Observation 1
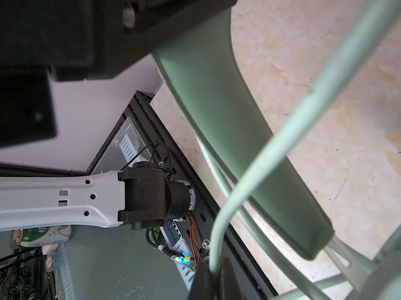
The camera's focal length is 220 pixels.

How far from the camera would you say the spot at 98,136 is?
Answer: roughly 62.8 centimeters
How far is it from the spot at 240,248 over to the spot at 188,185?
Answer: roughly 13.8 centimeters
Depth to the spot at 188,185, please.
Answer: roughly 41.6 centimeters
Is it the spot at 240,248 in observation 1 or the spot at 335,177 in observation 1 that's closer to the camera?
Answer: the spot at 335,177 in observation 1
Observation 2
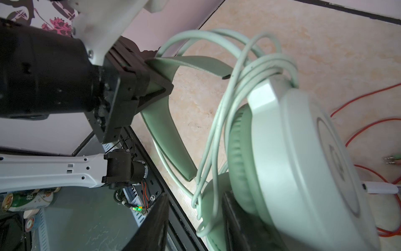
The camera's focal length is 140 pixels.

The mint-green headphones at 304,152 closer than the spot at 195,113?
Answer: yes
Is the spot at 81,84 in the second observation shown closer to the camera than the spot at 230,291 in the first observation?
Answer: no
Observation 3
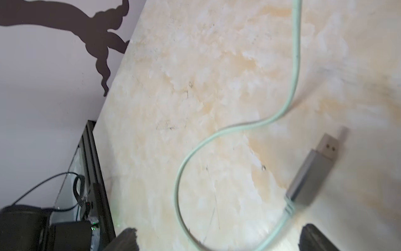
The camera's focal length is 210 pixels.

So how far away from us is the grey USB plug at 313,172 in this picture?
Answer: roughly 13.2 centimeters
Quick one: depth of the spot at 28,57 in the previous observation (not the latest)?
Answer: roughly 8.1 centimeters
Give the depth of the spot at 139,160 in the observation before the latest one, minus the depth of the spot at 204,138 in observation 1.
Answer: 37.2 centimeters
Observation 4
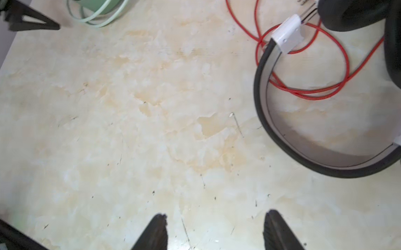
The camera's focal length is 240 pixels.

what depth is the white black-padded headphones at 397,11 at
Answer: roughly 20.8 centimeters
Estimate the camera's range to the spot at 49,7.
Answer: roughly 54.1 centimeters
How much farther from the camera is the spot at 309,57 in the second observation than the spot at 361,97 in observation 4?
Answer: 14.7 centimeters
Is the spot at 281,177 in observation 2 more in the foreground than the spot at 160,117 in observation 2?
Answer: yes
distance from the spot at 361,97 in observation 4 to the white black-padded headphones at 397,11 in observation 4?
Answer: roughly 8.9 centimeters
